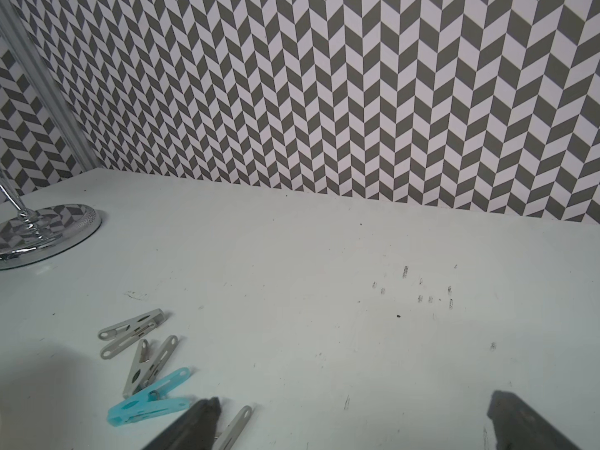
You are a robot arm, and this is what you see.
Query: between the spot at <341, 75> and the spot at <504, 47> which is further from camera
Result: The spot at <341, 75>.
Query: From the camera, how far is the spot at <445, 323>?
Result: Approximately 24.9 cm.
Query: Estimate the camera's range to the spot at <158, 421>.
Result: Approximately 21.5 cm.
Query: How far is the spot at <482, 173> from me, looking through this camera?
Result: Approximately 38.0 cm.
Query: Please tell me the depth of the spot at <547, 398> as seen from the camera.
Result: Approximately 18.3 cm.
Query: Give an estimate of the distance between the spot at <341, 75> and the spot at <445, 323>.
Result: Approximately 34.0 cm.
